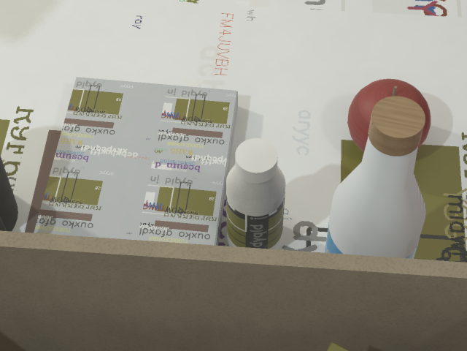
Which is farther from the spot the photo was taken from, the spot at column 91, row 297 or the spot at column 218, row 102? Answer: The spot at column 218, row 102 sits farther back.
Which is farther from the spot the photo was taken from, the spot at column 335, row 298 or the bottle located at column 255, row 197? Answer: The bottle located at column 255, row 197 sits farther back.
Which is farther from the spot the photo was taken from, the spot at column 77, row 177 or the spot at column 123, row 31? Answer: The spot at column 123, row 31 sits farther back.
